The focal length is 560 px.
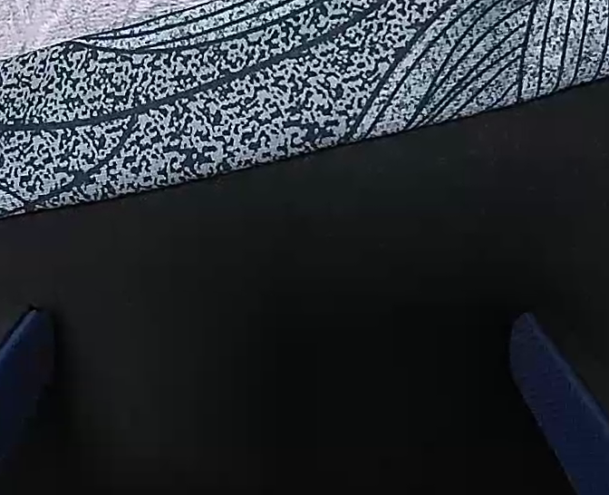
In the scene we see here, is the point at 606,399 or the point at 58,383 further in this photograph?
the point at 58,383

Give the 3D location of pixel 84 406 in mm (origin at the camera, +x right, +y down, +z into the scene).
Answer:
(-48, 37, 114)

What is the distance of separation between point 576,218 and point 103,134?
103 mm

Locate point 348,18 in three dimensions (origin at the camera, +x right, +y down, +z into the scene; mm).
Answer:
(9, -47, 108)

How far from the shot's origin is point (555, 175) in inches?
4.28

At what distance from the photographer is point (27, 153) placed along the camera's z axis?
0.378 ft

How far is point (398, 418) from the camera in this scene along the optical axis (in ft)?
0.359

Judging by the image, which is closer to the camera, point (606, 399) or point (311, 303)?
point (606, 399)

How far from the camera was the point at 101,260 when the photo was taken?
115mm

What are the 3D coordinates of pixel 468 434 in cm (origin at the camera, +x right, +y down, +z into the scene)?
(3.4, 4.0, 10.8)

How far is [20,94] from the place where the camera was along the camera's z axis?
115 millimetres

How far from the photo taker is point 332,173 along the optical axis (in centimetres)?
11.2

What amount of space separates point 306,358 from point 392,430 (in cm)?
2.3

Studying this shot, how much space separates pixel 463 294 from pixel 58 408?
0.091 m

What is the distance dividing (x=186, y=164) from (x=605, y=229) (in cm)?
9.0

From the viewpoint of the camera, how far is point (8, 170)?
0.116 meters

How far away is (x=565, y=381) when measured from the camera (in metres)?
0.089

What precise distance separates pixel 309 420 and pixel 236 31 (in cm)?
8.2

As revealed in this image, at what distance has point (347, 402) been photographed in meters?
0.110

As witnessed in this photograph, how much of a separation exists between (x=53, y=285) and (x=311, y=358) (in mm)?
58

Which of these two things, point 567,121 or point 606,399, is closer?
point 606,399
